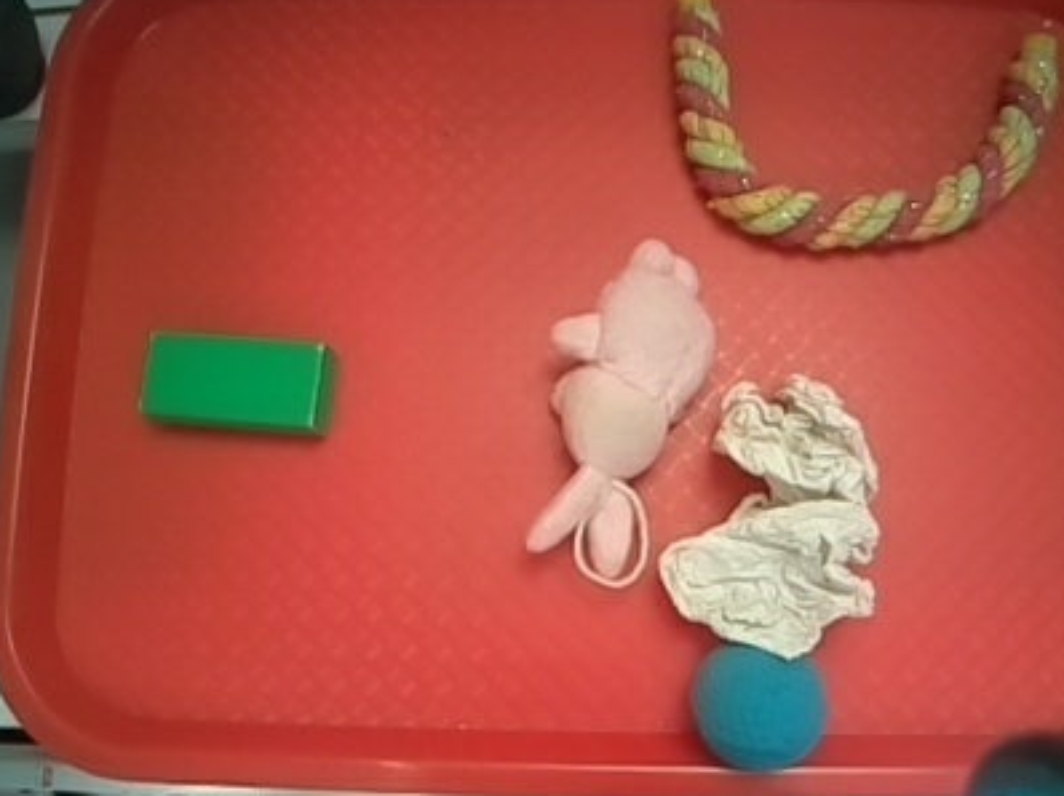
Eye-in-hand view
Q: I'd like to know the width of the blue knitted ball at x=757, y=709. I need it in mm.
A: 40 mm
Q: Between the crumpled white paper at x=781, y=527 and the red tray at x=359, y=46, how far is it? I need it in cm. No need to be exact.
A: 23 cm
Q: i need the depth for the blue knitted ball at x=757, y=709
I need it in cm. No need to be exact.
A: 26 cm
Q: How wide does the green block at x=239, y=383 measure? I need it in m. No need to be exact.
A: 0.03 m
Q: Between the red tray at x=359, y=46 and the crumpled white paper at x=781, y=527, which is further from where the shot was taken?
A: the red tray
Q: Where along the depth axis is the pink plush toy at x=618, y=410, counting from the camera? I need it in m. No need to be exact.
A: 0.27 m
